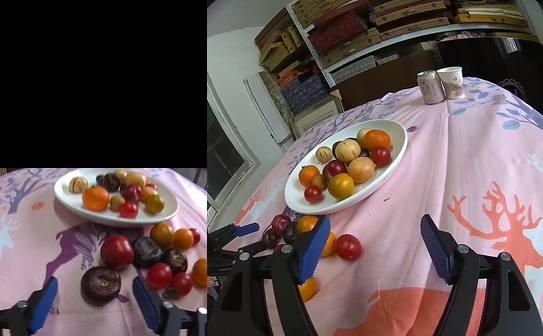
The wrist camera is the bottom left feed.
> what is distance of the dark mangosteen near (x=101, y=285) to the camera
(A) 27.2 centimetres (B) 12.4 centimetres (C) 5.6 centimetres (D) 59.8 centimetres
B
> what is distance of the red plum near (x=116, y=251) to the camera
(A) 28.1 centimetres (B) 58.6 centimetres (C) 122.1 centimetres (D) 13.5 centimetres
D
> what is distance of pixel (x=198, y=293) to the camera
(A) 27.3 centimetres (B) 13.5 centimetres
B
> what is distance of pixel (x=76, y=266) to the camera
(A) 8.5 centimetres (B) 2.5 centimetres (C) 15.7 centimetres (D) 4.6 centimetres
C
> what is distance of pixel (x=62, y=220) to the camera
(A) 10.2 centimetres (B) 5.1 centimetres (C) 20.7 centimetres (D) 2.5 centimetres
C
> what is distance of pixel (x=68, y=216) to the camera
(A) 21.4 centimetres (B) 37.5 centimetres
A
